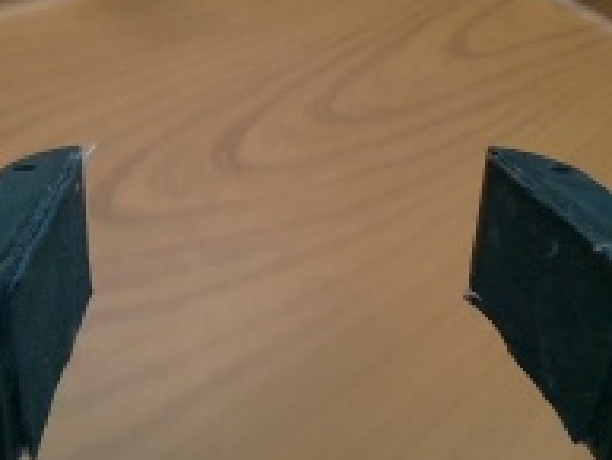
<question>What distance separates the spot at column 410, row 233 from the camera? I need it in metres.</question>
<answer>About 0.224 meters from the camera.</answer>
<question>Which one is closer up, the spot at column 77, row 176 or the spot at column 169, row 233?</question>
<answer>The spot at column 77, row 176 is nearer the lens.</answer>
<question>What's the camera's distance to the spot at column 562, row 195? I need it in metres.</question>
<answer>0.093 meters or so.</answer>
<question>Say whether the spot at column 436, row 157 is located less than 0.6 meters from the camera that shot this. (Y/N)</question>
<answer>Y</answer>
<question>How far into the scene is the spot at column 134, row 283, counting from the camera? I need it in metres.</question>
<answer>The depth is 0.184 meters.</answer>
<question>distance camera the spot at column 271, row 455
I need it in metres.</question>
<answer>Somewhere near 0.162 meters.</answer>
